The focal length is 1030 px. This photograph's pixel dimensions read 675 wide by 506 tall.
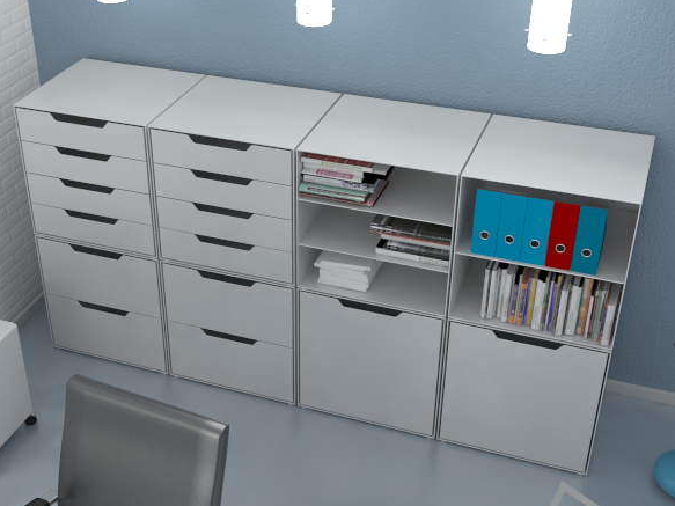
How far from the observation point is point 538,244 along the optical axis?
11.3 feet

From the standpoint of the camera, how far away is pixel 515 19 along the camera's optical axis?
12.0 feet

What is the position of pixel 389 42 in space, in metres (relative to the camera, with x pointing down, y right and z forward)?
(-0.78, 0.19, 3.85)

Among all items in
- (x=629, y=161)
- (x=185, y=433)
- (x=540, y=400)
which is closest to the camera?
(x=185, y=433)

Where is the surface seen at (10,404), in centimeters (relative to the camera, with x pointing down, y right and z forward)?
(58, -124, 383)

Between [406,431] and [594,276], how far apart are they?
103cm

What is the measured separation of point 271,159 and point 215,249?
0.48m

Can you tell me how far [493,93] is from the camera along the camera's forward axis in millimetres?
3816

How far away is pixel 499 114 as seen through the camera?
385 cm

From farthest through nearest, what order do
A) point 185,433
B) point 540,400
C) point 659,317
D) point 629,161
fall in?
1. point 659,317
2. point 540,400
3. point 629,161
4. point 185,433

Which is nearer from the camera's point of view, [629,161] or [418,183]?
[629,161]

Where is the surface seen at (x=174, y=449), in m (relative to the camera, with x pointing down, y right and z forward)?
(0.51, -0.43, 2.65)

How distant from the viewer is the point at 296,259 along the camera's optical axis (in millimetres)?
3780

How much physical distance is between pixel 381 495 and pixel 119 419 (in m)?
1.34

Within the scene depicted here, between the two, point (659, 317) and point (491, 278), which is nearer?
point (491, 278)

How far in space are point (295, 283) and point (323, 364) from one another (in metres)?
0.36

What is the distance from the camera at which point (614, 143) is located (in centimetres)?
362

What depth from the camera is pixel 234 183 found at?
12.9 ft

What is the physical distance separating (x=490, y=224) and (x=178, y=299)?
132 cm

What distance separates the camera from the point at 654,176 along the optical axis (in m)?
3.78

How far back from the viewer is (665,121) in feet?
12.0

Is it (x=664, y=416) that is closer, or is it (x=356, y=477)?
(x=356, y=477)

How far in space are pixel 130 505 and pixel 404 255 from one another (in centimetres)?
139
